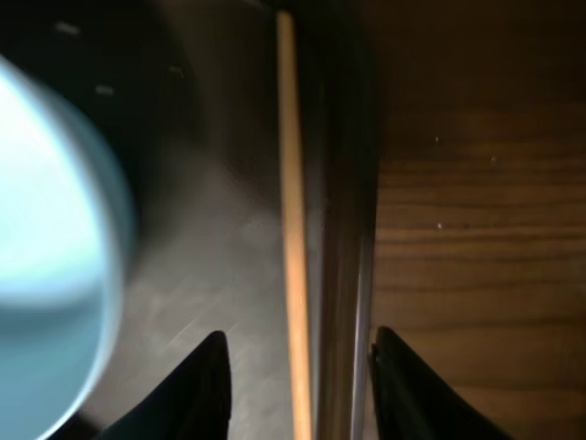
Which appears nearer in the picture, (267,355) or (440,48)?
(440,48)

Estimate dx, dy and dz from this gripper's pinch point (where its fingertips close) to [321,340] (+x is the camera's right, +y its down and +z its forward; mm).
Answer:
(11, 12, 58)

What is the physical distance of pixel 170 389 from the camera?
0.066 metres

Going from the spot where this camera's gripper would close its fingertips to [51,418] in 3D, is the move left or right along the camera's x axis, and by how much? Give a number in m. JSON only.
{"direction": "left", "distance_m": 0.063}

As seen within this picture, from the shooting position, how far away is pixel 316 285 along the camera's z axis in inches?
5.78

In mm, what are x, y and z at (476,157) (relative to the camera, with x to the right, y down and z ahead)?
(65, -22, 139)

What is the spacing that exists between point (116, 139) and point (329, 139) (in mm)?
71

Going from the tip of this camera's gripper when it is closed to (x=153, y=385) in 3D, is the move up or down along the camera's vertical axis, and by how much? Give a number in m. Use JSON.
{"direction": "down", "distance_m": 0.030}

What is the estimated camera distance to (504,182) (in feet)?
0.465

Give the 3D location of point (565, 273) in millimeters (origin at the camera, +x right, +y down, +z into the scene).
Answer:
(106, 21, 152)

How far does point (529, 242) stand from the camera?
0.148 m

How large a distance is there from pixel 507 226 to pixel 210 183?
0.358 ft

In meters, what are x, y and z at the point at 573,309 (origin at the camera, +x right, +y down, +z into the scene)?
(0.112, 0.036, 0.156)

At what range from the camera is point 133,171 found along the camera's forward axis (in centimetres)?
13.3

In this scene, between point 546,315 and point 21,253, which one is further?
point 546,315

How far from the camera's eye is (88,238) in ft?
0.435

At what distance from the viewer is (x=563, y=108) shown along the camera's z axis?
13.6cm

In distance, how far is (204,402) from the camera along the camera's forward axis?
71 millimetres

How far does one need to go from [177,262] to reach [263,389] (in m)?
0.061

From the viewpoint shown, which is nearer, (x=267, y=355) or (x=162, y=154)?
(x=162, y=154)

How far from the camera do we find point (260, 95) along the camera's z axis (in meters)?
0.129

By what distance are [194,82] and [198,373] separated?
0.301 feet

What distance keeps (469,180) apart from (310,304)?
0.240ft

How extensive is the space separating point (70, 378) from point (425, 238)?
12.4cm

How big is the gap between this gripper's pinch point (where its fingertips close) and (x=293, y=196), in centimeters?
6.0
